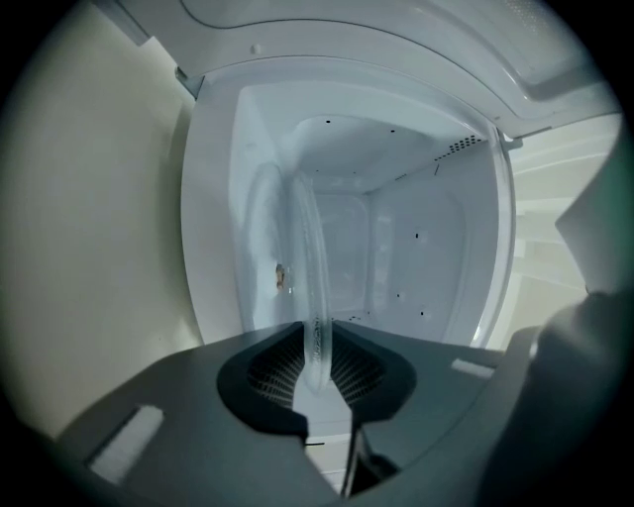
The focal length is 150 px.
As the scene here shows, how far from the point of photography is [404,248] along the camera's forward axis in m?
0.221

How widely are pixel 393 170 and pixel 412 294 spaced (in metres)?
0.183

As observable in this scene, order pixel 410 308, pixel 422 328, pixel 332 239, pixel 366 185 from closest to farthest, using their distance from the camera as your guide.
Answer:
pixel 422 328 < pixel 410 308 < pixel 366 185 < pixel 332 239

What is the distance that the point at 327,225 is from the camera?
0.315 metres

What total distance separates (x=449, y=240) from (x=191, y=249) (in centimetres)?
21.4

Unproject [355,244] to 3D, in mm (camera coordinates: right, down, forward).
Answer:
(87, -15, 323)

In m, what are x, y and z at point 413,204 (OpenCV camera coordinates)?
(0.133, -0.063, 0.178)

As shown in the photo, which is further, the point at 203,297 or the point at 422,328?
the point at 422,328

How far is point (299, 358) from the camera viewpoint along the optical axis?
9.4 cm

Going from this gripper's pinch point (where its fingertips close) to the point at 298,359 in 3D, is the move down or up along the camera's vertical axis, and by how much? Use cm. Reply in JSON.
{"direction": "down", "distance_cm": 2.5}

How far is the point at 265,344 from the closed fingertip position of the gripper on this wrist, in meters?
0.053

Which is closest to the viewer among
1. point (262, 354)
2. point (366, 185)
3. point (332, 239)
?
point (262, 354)

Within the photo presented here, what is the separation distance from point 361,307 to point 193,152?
383mm

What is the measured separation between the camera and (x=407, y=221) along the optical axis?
0.202 metres

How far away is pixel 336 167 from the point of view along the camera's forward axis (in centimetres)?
20.6

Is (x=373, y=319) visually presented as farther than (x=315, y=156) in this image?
Yes

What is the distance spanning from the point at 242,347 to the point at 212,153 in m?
0.098

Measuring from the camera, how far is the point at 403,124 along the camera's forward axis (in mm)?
78

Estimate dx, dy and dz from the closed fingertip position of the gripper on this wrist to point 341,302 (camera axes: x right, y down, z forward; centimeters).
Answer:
(5.3, 6.9, 23.0)

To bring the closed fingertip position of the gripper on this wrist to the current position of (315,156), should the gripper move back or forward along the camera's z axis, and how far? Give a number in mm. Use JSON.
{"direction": "forward", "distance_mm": 63}

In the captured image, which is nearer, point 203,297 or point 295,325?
point 203,297

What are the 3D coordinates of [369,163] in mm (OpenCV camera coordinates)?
(73, -117, 177)

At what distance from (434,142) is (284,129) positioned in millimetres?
123

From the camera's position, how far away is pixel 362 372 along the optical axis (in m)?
0.063

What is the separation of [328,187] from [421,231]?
0.183 meters

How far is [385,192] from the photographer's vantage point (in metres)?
0.237

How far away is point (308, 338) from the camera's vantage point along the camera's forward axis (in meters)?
0.098
